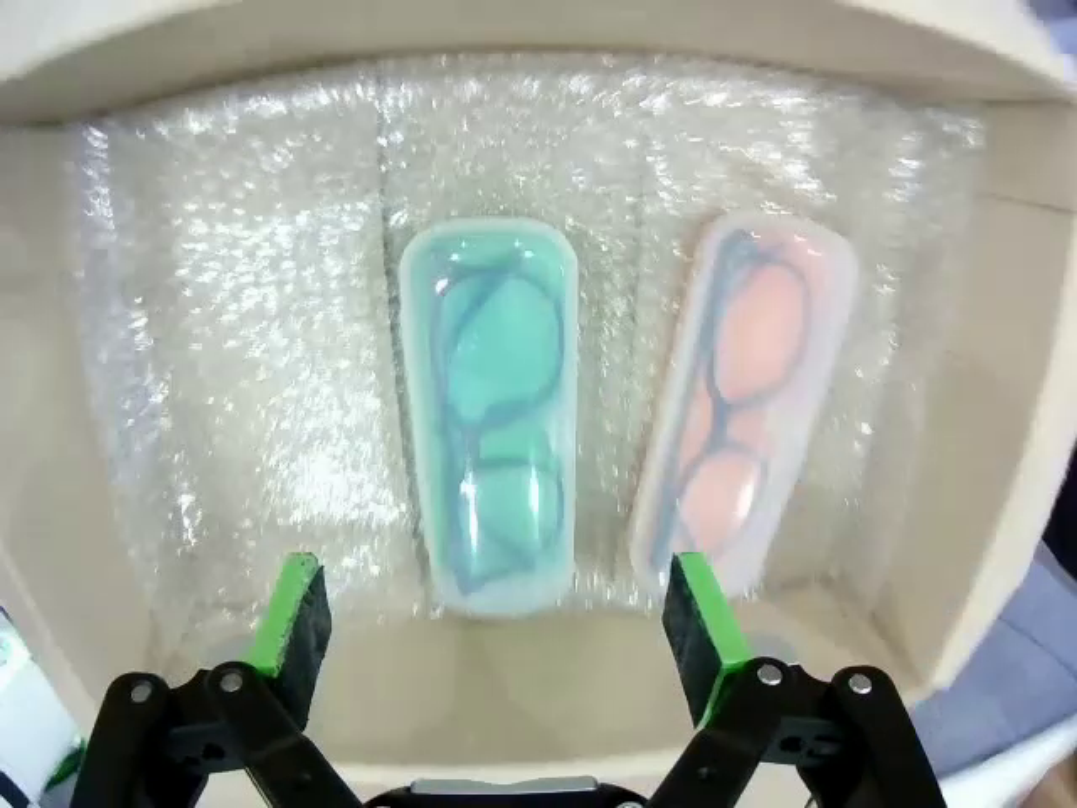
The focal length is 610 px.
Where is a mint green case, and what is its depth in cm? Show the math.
Location: (490, 416)
Edges: (409, 418), (574, 418)
Size in the image = 574 − 409 = 165 px
Real size ≈ 6.3 cm
Depth = focal length × real size ÷ size in the image = 610 × 6.3 ÷ 165 = 23.3 cm
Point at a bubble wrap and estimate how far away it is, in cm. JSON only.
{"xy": [221, 337], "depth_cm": 21.8}
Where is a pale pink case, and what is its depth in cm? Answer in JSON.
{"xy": [746, 406], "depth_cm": 22.3}
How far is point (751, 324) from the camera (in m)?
0.210
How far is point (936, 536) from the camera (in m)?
0.215
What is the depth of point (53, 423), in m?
0.175
